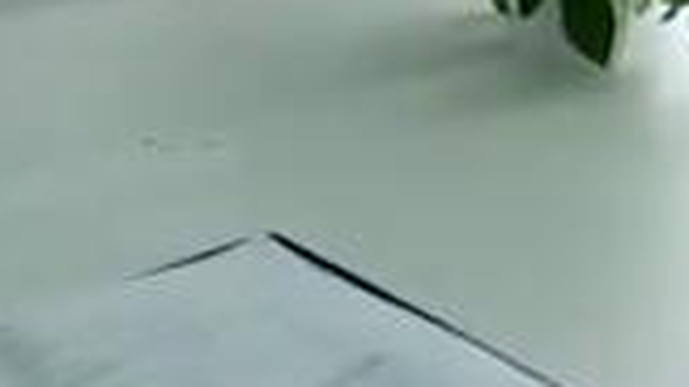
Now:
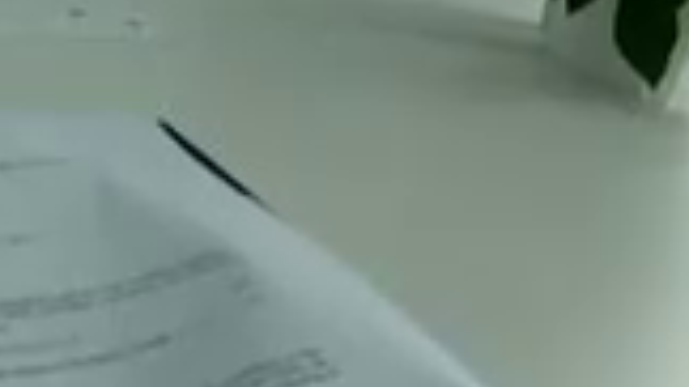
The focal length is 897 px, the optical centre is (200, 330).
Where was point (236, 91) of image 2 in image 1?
[309, 188]
